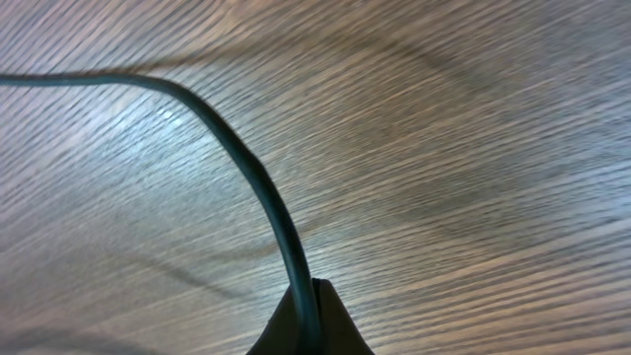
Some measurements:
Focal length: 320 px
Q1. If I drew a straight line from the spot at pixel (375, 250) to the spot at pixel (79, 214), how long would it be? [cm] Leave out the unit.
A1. 14.9

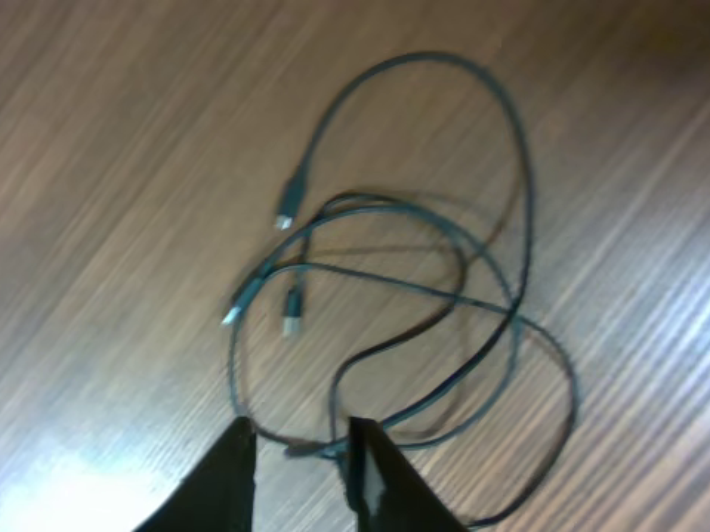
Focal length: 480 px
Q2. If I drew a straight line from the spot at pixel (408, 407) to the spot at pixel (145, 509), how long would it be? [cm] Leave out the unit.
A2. 19.3

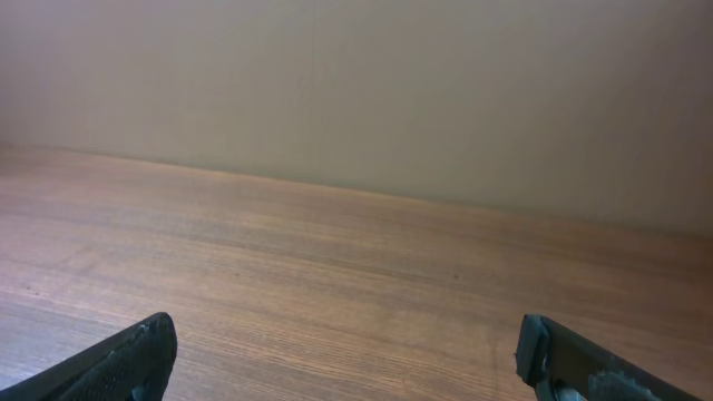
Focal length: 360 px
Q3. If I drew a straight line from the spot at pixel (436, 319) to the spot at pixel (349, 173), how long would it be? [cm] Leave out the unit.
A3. 34.4

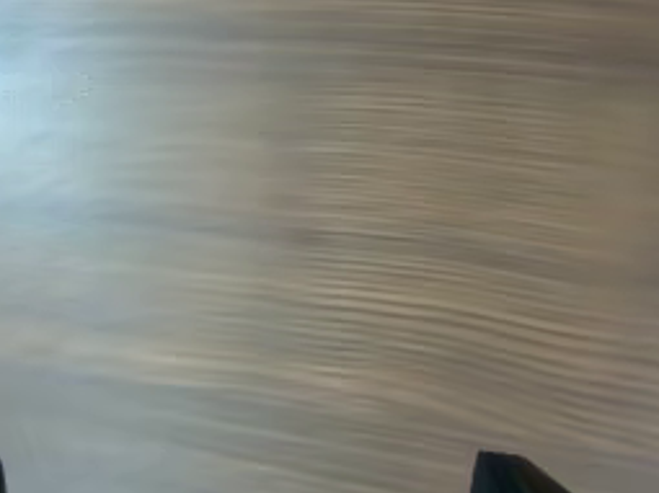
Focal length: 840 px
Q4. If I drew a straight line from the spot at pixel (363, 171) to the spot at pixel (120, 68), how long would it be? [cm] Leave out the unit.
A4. 8.6

